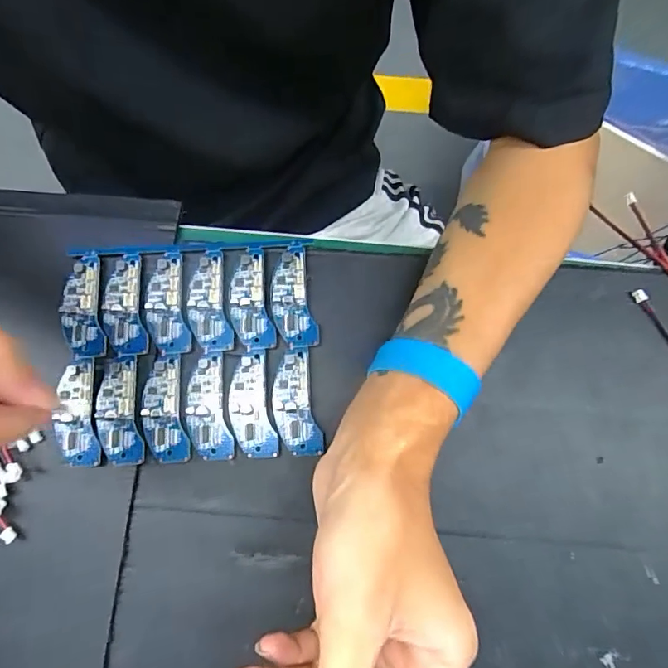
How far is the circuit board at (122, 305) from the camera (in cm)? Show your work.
Endpoints: (123, 254), (132, 356)
True span ≈ 6.4 cm
Span in the image = √((132 - 123)² + (356 - 254)²) = 102 px
Focal length ≈ 480 px
Depth = focal length × true span / span in the image = 480 × 6.4 / 102 = 30.1 cm
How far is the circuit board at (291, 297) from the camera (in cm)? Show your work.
Endpoints: (288, 246), (306, 348)
True span ≈ 6.4 cm
Span in the image = √((306 - 288)² + (348 - 246)²) = 104 px
Depth = focal length × true span / span in the image = 480 × 6.4 / 104 = 29.5 cm
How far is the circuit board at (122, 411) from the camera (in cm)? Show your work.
Endpoints: (113, 358), (122, 465)
True span ≈ 6.4 cm
Span in the image = √((122 - 113)² + (465 - 358)²) = 107 px
Depth = focal length × true span / span in the image = 480 × 6.4 / 107 = 28.7 cm
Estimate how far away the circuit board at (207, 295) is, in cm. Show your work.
Endpoints: (206, 250), (221, 352)
True span ≈ 6.4 cm
Span in the image = √((221 - 206)² + (352 - 250)²) = 103 px
Depth = focal length × true span / span in the image = 480 × 6.4 / 103 = 29.8 cm
